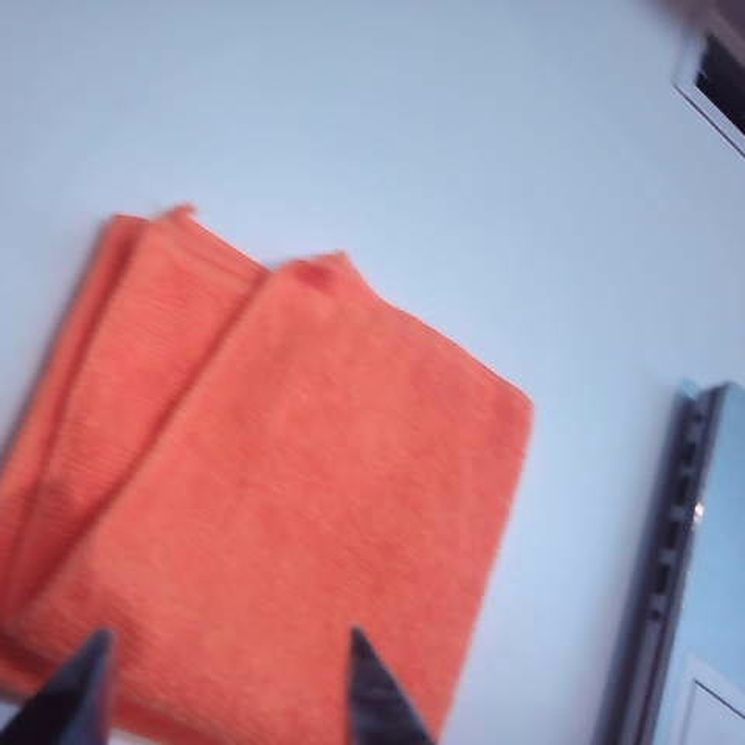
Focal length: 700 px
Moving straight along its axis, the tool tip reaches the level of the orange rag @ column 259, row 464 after 12 centimetres.
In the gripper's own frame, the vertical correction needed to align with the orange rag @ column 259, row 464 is 5 centimetres down.
